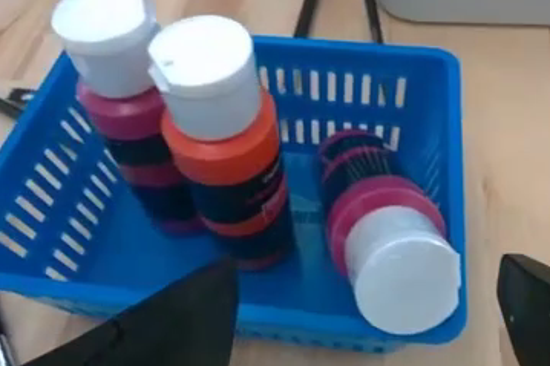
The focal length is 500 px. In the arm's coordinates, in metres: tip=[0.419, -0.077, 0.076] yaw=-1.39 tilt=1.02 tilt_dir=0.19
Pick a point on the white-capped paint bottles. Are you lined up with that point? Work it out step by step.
White-capped paint bottles: at (222, 141)
Going straight down, the gripper lands at: (375, 294)
Gap right in the picture ≈ -0.041 m
Gap up in the picture ≈ 0.045 m
Picture right, in the arm's axes = (cos(yaw), sin(yaw)) = (cos(-1.39), sin(-1.39)) = (0.180, -0.984)
Picture up, in the arm's axes = (-sin(yaw), cos(yaw)) = (0.984, 0.180)
Move = gap right * picture right + gap up * picture up = -0.041 * (0.180, -0.984) + 0.045 * (0.984, 0.180) = (0.037, 0.048) m
New position = tip + move = (0.419, -0.077) + (0.037, 0.048) = (0.456, -0.029) m
Length of the move = sqrt(0.037^2 + 0.048^2) = 0.061 m
Lined up (within 0.02 m)? 0.061 >= 0.02, so no
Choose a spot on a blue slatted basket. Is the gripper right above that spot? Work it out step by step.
Blue slatted basket: at (69, 210)
Going straight down, the gripper lands at: (375, 294)
Gap right in the picture ≈ -0.111 m
Gap up in the picture ≈ 0.059 m
Picture right, in the arm's axes = (cos(yaw), sin(yaw)) = (cos(-1.39), sin(-1.39)) = (0.180, -0.984)
Picture up, in the arm's axes = (-sin(yaw), cos(yaw)) = (0.984, 0.180)
Move = gap right * picture right + gap up * picture up = -0.111 * (0.180, -0.984) + 0.059 * (0.984, 0.180) = (0.038, 0.120) m
New position = tip + move = (0.419, -0.077) + (0.038, 0.120) = (0.457, 0.043) m
Length of the move = sqrt(0.038^2 + 0.120^2) = 0.126 m
Lined up (within 0.02 m)? 0.126 >= 0.02, so no
